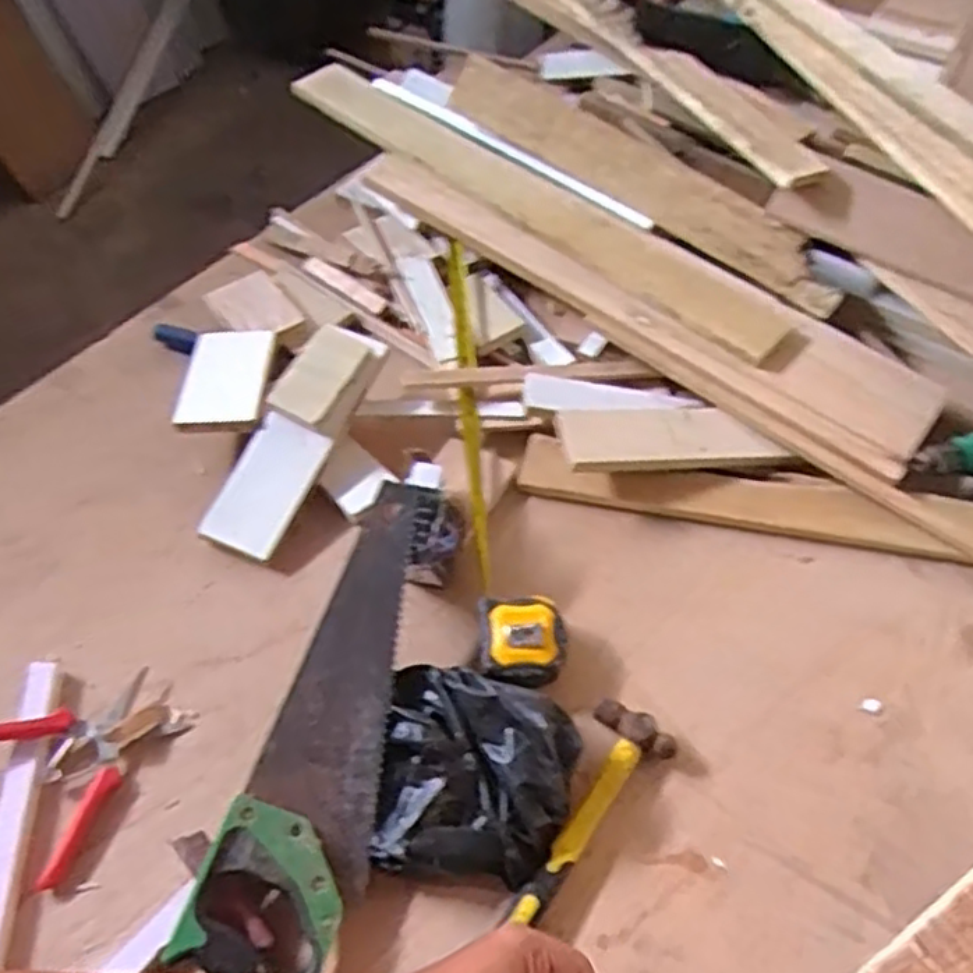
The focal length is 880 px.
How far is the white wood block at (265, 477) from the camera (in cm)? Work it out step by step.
Opposite edges: (301, 425), (228, 549)
Physical size ≈ 14.8 cm
Size in the image = √((301 − 228)² + (549 − 425)²) = 144 px
Depth = focal length × physical size ÷ size in the image = 880 × 14.8 ÷ 144 = 90.4 cm
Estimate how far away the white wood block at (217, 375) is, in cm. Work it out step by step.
Opposite edges: (172, 424), (273, 333)
Physical size ≈ 15.1 cm
Size in the image = √((273 − 172)² + (424 − 333)²) = 136 px
Depth = focal length × physical size ÷ size in the image = 880 × 15.1 ÷ 136 = 97.7 cm
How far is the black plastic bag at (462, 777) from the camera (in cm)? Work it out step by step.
Opposite edges: (469, 668), (437, 877)
Physical size ≈ 17.5 cm
Size in the image = √((469 − 437)² + (877 − 668)²) = 211 px
Depth = focal length × physical size ÷ size in the image = 880 × 17.5 ÷ 211 = 73.0 cm
